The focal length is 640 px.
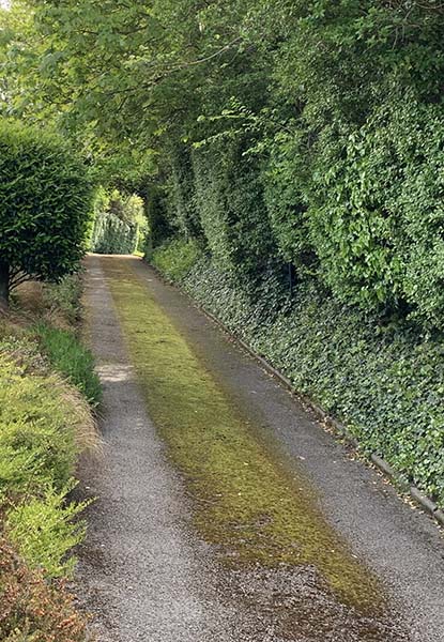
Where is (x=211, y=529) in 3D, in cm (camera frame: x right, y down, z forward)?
(-9, 177, 546)

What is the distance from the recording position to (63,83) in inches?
479

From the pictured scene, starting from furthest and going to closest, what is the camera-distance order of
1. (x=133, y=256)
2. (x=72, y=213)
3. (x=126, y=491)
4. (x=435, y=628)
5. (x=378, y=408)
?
(x=133, y=256) → (x=72, y=213) → (x=378, y=408) → (x=126, y=491) → (x=435, y=628)

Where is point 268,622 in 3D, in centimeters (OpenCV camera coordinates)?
(30, 195, 415)

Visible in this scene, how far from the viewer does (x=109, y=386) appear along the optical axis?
9719 mm

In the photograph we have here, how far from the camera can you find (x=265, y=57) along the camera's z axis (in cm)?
1130

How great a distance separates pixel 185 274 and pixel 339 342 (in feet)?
44.3

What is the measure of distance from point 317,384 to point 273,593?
5.18 m

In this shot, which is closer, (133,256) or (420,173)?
(420,173)

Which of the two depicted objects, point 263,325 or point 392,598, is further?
point 263,325

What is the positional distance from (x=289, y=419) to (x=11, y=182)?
201 inches

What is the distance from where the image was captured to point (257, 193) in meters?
12.6

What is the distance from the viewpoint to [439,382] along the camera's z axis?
22.4 feet

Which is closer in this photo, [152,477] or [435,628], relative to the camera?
[435,628]

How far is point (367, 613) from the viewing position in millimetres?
4406

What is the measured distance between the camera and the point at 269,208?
37.9ft

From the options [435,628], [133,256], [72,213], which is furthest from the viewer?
[133,256]

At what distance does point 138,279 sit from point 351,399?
56.8 feet

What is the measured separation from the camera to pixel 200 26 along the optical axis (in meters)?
11.3

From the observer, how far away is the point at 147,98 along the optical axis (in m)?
12.1

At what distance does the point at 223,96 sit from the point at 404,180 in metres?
6.05

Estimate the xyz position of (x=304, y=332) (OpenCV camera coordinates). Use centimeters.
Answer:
(141, 19, 1096)

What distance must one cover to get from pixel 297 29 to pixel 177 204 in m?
14.9
